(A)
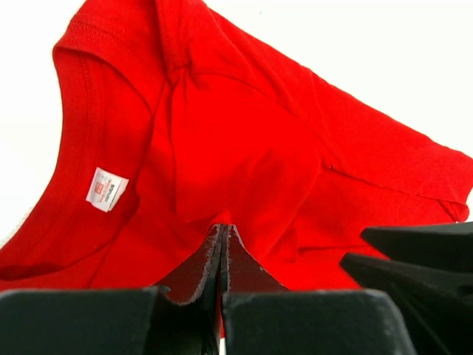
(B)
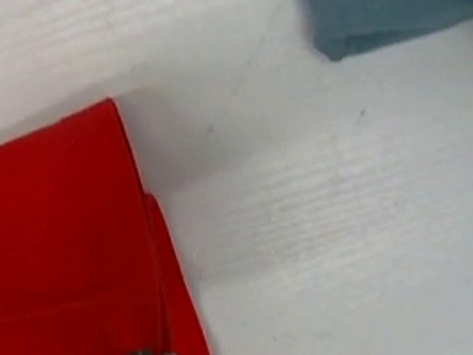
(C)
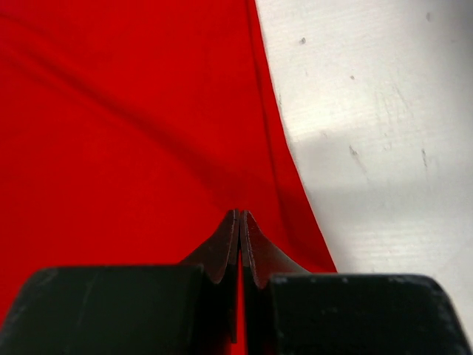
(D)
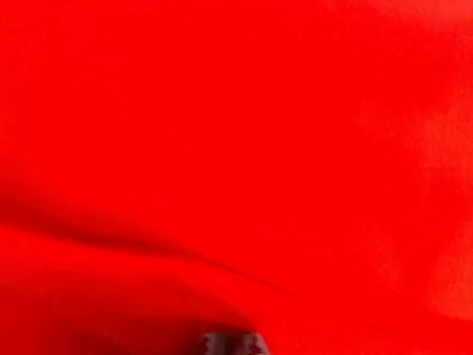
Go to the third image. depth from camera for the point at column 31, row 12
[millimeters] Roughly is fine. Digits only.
237
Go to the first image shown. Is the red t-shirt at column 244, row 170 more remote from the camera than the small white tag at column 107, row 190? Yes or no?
yes
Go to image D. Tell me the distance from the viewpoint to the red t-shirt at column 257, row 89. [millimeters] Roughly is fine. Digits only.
145
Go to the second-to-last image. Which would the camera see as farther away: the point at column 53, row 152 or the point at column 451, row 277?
point at column 53, row 152
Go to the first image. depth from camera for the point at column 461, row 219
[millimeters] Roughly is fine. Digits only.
503
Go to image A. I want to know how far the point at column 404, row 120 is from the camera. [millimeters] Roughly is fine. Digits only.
389
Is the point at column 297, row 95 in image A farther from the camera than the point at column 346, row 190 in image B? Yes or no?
yes
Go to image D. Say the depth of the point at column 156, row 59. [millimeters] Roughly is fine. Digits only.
139
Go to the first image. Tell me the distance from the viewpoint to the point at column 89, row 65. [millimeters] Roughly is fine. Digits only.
192
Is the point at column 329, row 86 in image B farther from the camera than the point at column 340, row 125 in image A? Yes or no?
no
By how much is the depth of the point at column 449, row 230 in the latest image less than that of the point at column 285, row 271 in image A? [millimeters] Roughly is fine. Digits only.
161
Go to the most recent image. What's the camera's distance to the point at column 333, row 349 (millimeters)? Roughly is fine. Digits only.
146
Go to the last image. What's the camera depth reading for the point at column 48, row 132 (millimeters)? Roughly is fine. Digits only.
133
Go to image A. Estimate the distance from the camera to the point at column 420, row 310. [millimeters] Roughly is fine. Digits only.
170
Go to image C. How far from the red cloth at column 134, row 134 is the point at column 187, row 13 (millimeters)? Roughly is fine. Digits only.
97
